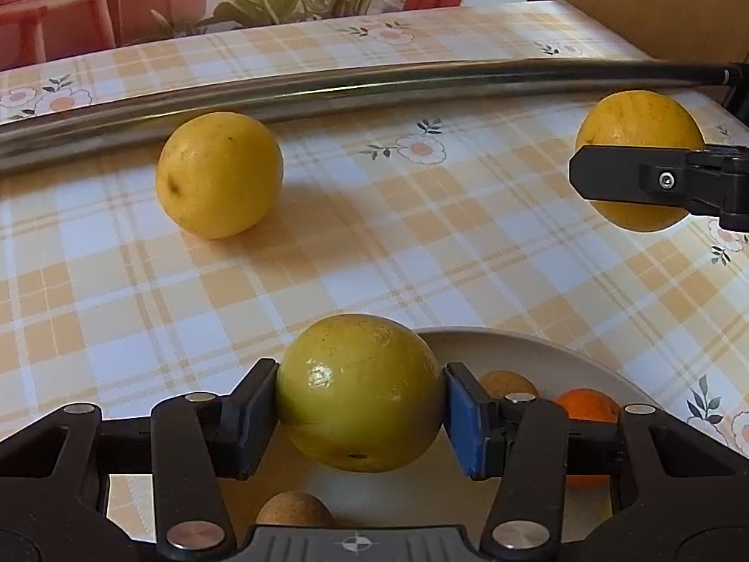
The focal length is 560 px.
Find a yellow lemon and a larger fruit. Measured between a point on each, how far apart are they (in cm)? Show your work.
Yellow lemon: at (218, 177), depth ≈ 21.9 cm
Larger fruit: at (361, 393), depth ≈ 11.7 cm
Gap in the image plane ≈ 8.2 cm
Depth gap = 21.9 - 11.7 = 10.2 cm
Total distance = √(gap in the image plane² + depth gap²) = √(8.2² + 10.2²) = 13.1 cm
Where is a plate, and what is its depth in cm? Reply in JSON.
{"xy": [431, 490], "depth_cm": 17.9}
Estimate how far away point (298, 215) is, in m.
0.273
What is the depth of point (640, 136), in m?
0.178
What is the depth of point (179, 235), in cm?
25.1
